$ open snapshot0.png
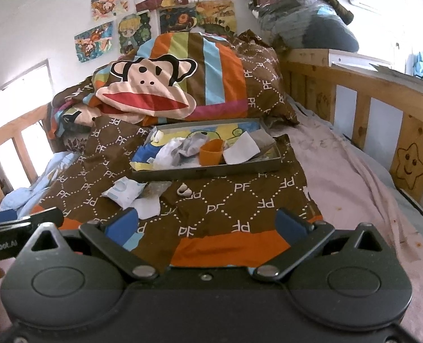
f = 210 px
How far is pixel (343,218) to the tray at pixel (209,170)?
32.1 centimetres
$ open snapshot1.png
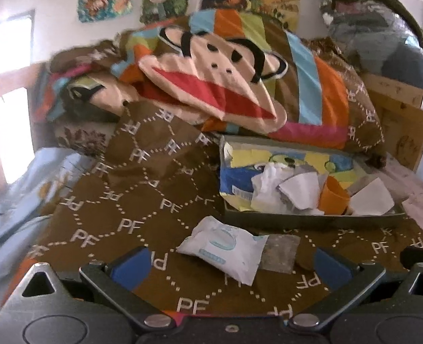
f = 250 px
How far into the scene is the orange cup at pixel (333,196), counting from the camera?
39.6 centimetres
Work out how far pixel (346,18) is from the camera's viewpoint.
97.5 centimetres
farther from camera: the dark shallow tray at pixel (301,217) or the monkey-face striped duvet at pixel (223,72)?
The monkey-face striped duvet
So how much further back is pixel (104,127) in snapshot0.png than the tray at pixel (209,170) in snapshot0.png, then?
17.1 centimetres
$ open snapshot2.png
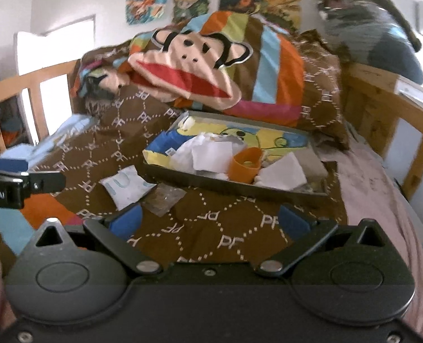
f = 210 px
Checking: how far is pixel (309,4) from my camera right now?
98.3 centimetres
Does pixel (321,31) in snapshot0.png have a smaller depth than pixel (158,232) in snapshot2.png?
No
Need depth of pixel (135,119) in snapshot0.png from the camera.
74.2 centimetres
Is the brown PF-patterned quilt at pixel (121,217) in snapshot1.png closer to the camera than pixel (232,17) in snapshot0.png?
Yes
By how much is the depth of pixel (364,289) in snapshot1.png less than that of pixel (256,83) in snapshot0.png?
64.3 centimetres
